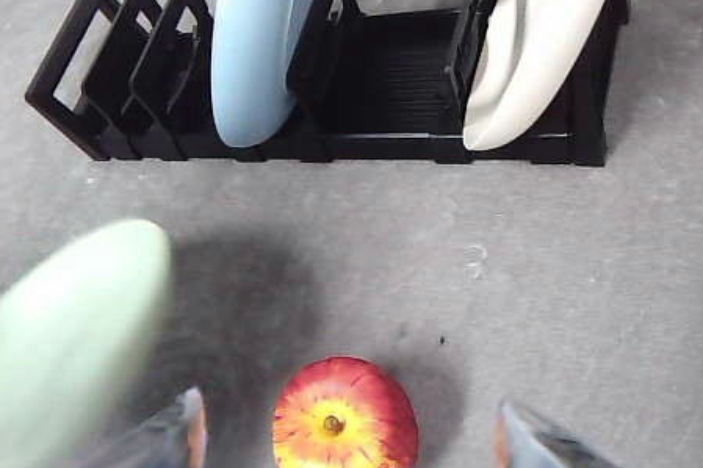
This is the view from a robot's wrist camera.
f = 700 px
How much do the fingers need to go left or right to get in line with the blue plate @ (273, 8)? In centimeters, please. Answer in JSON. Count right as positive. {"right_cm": -3.8}
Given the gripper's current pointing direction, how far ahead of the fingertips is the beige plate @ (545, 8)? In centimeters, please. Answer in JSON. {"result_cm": 18.7}
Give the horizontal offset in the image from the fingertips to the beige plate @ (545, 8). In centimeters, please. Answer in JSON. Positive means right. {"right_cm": 7.8}
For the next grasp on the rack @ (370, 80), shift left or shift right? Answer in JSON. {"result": "right"}
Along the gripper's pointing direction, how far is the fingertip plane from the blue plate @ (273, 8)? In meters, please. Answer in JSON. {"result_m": 0.263}
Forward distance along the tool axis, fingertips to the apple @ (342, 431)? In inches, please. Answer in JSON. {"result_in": 6.5}
